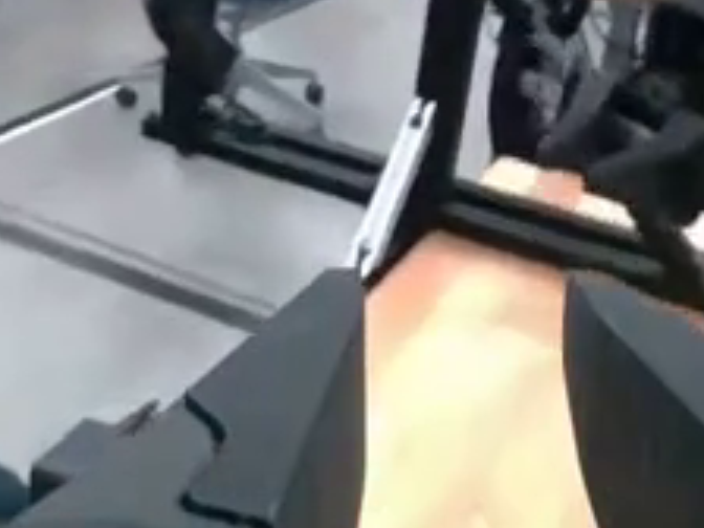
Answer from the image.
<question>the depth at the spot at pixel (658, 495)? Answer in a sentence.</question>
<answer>The spot at pixel (658, 495) sits 8.3 centimeters from the camera.</answer>
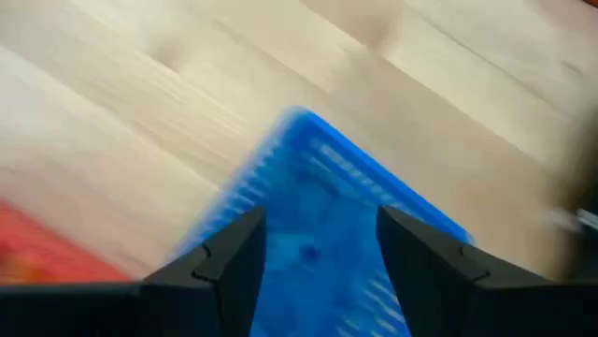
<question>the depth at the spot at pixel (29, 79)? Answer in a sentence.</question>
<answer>The spot at pixel (29, 79) sits 19.2 centimeters from the camera.</answer>
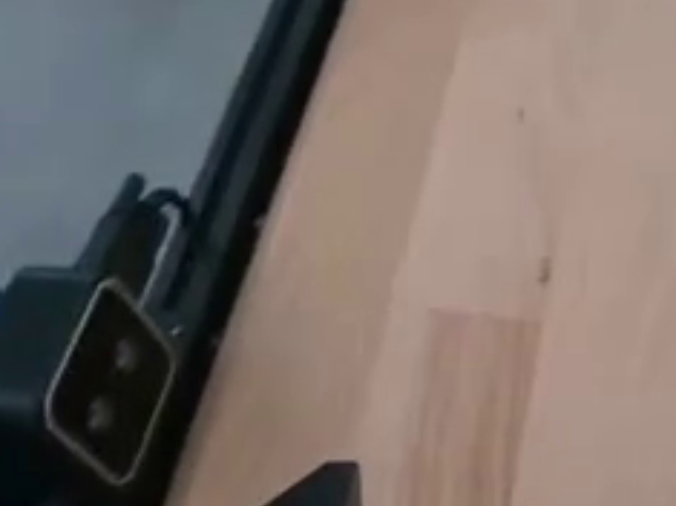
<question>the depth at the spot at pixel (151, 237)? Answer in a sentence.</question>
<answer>The spot at pixel (151, 237) sits 28.0 centimeters from the camera.</answer>
